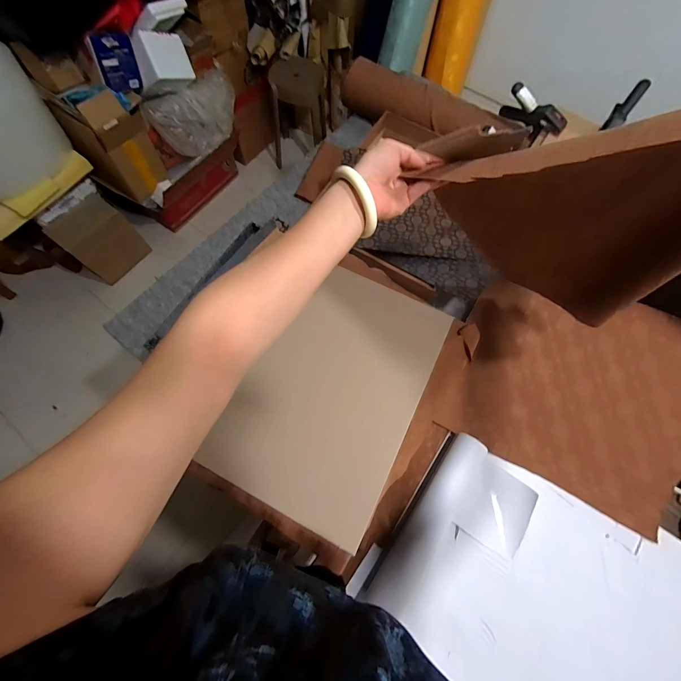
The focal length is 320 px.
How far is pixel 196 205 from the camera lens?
1826 mm

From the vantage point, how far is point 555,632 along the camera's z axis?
0.609 meters

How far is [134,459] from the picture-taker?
0.199 meters

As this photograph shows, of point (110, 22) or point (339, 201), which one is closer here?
point (339, 201)

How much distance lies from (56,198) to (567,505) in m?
2.083

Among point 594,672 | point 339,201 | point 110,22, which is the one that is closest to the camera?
point 339,201

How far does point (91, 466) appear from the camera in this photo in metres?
0.183

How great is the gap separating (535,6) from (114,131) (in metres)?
2.102

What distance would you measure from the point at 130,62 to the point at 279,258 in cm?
156.3

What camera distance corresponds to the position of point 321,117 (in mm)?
1911

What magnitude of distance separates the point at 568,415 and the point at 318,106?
1.985 meters

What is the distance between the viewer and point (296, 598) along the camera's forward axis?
0.239 m

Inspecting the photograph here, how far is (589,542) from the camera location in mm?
655

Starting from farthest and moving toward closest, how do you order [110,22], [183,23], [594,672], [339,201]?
[183,23] → [110,22] → [594,672] → [339,201]

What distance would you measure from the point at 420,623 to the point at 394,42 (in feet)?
6.502

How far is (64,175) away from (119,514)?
1.793m

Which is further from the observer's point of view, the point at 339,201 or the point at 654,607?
the point at 654,607

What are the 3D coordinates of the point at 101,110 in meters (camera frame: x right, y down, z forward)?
(-0.892, -0.858, 1.197)

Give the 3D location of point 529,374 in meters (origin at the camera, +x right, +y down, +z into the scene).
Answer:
(0.425, 0.077, 0.719)

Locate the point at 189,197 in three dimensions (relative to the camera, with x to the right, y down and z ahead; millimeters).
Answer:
(-806, -764, 1712)

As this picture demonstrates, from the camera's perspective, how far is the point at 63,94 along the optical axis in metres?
1.191

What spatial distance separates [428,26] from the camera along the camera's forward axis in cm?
141.7
